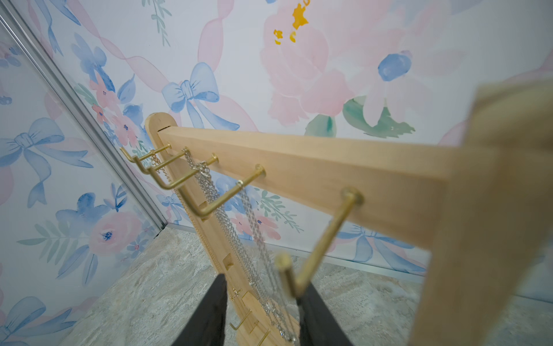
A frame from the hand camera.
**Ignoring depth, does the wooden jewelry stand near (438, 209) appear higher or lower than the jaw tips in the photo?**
Higher.

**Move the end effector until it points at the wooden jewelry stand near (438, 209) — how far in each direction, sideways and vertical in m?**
0.039 meters right and 0.062 meters up.

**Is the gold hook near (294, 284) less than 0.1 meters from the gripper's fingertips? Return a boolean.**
True

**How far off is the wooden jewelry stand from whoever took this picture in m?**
Approximately 0.043 meters.

